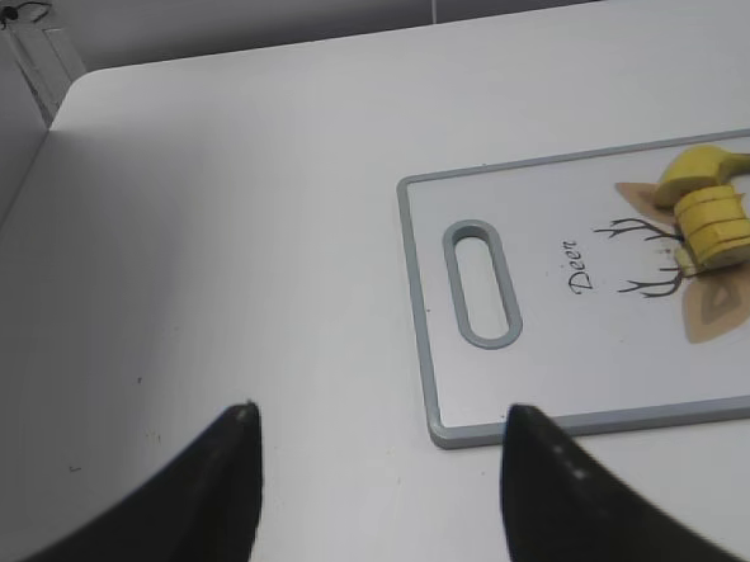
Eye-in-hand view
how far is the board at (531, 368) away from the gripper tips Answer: 26.6 centimetres.
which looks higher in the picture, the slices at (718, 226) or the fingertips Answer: The slices at (718, 226).
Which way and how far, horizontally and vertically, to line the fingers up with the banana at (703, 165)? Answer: Right: 21.8 centimetres / up: 0.1 centimetres.
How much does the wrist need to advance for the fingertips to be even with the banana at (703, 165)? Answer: 32.0 centimetres.
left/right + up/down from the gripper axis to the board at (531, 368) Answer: Right: 9.2 centimetres / down: 10.2 centimetres.
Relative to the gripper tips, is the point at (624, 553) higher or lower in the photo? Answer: Lower.
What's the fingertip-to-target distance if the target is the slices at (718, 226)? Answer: 34.5 centimetres.
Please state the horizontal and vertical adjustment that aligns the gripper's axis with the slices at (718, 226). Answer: Right: 21.0 centimetres / down: 2.8 centimetres.
